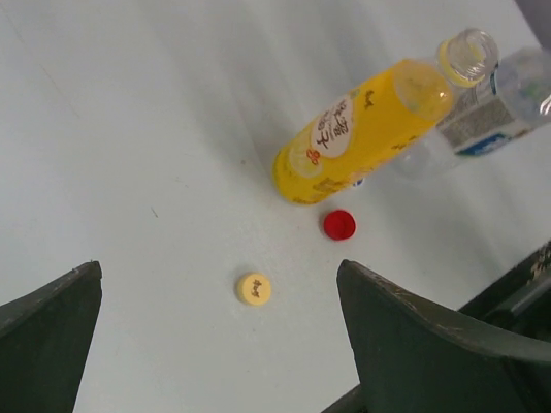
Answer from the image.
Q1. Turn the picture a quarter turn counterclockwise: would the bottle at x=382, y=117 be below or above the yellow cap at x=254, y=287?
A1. above

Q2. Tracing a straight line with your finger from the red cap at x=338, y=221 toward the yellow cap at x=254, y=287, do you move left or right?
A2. left

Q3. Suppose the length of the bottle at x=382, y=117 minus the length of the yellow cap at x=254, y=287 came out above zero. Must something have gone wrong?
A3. no

